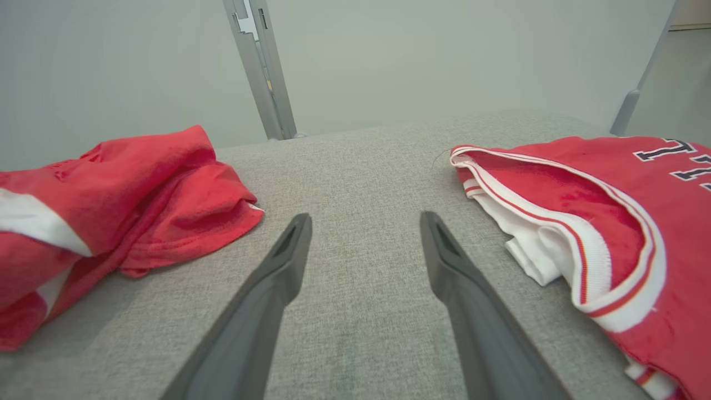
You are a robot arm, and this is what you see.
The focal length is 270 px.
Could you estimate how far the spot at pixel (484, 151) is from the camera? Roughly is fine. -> Close to 21 cm.
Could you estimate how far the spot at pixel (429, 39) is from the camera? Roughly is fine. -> Close to 58 cm.
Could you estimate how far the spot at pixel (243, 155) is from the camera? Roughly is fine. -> Close to 33 cm.
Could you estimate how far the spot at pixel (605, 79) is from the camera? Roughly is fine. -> Close to 68 cm.
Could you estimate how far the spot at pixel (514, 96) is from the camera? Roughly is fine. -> Close to 68 cm.
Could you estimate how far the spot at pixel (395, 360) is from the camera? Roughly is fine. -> Close to 13 cm.
